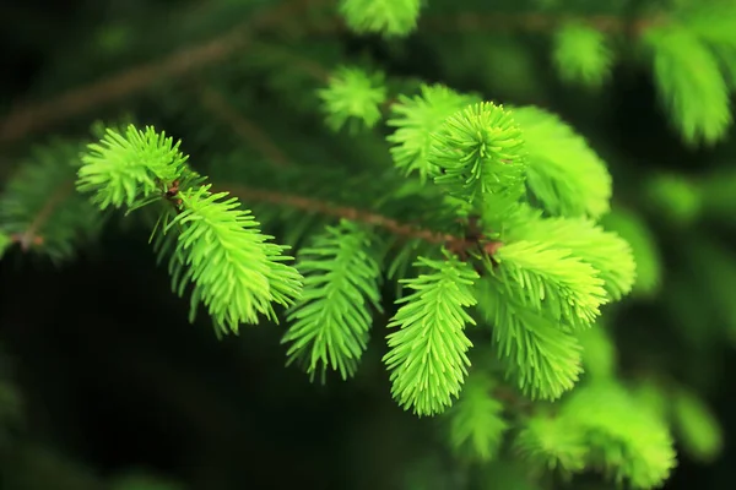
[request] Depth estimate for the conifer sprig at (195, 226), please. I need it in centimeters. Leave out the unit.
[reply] 30.1
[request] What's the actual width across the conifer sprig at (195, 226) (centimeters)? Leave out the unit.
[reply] 2.7
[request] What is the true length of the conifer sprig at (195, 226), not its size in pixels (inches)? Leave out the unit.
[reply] 2.8
